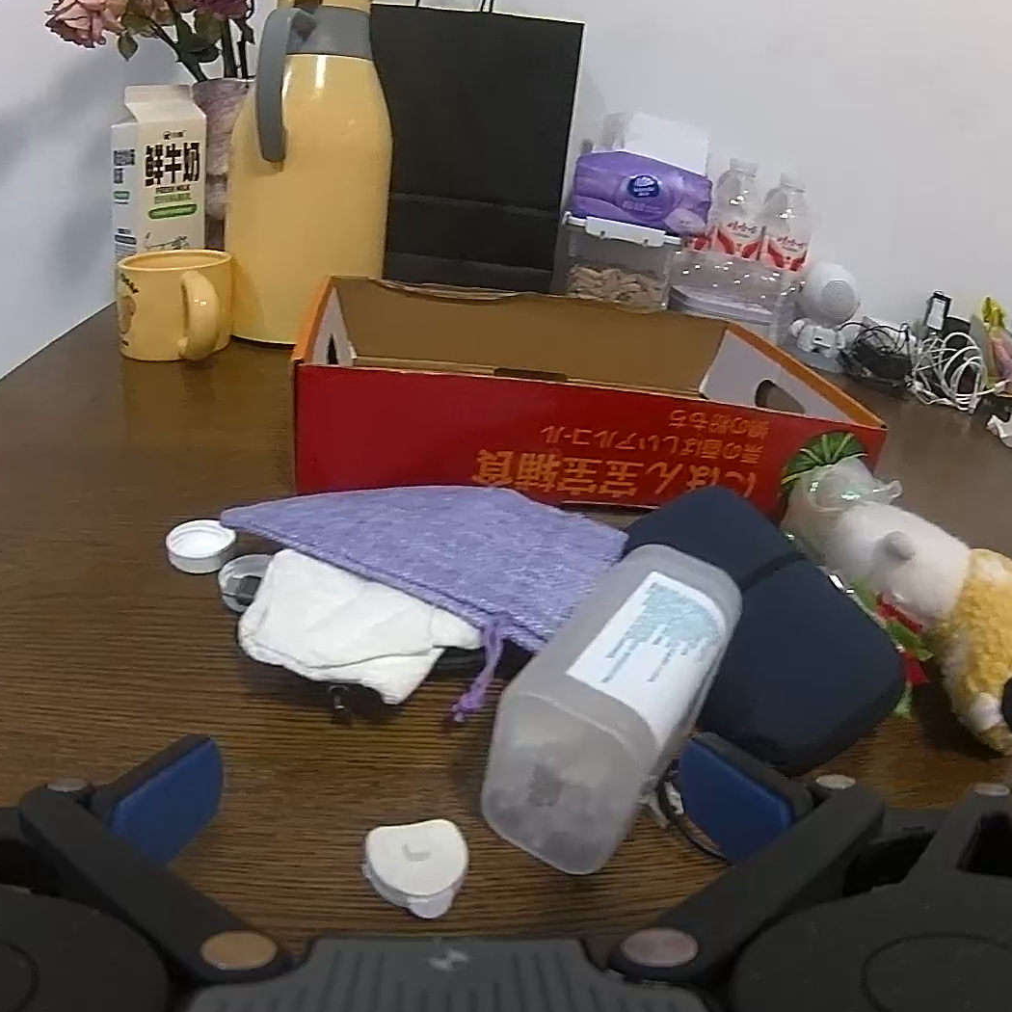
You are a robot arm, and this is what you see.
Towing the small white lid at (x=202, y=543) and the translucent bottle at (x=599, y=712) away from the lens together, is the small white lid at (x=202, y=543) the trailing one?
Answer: No.
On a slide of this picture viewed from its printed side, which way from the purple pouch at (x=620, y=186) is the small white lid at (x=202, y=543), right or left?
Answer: Left.
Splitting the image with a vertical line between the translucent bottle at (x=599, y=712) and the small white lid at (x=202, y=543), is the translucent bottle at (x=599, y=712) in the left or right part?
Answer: Right.
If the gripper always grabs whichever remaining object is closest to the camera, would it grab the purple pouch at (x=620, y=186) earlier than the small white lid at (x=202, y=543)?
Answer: No.
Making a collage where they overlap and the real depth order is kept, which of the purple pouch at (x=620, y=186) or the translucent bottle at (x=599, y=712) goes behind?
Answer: The purple pouch.
